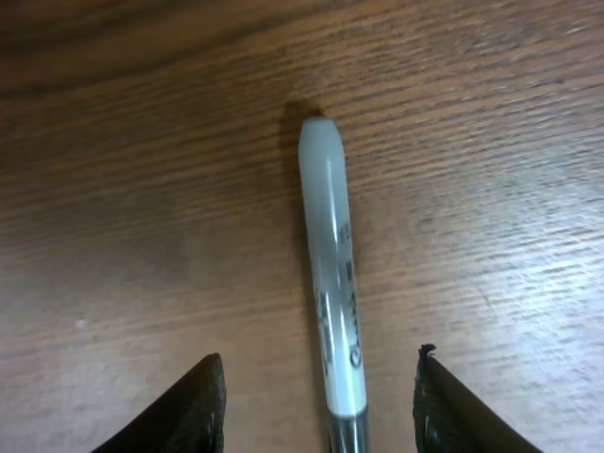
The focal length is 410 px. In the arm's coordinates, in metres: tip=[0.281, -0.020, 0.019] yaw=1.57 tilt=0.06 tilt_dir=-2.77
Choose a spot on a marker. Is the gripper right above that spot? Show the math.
Marker: at (322, 175)
Spot straight below the gripper: (322, 327)
Gap right in the picture ≈ 0.000 m
Gap up in the picture ≈ 0.042 m
Picture right, in the arm's axes = (cos(yaw), sin(yaw)) = (cos(1.57), sin(1.57)) = (0.001, 1.000)
Picture up, in the arm's axes = (-sin(yaw), cos(yaw)) = (-1.000, 0.001)
Move = gap right × picture right + gap up × picture up = 0.000 × (0.001, 1.000) + 0.042 × (-1.000, 0.001) = (-0.042, 0.000) m
Goal = tip + move = (0.281, -0.020) + (-0.042, 0.000) = (0.239, -0.020) m
Distance to move = √((-0.042)² + 0.000²) = 0.042 m
Lined up (within 0.02 m)? 0.042 ≥ 0.02, so no
